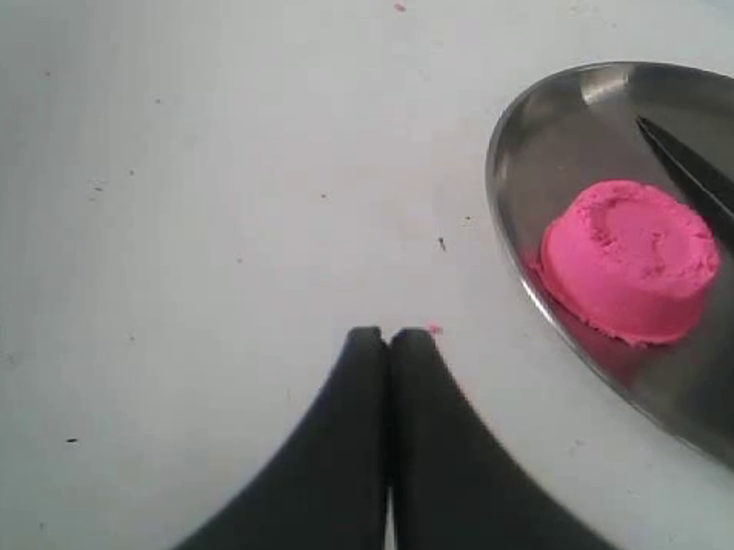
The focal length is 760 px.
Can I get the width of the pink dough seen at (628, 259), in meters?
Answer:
0.070 meters
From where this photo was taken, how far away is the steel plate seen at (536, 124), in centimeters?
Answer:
39.7 centimeters
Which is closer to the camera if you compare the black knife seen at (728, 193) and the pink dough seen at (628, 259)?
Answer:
the pink dough
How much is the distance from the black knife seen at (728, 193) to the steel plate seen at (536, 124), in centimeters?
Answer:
10.5 centimeters
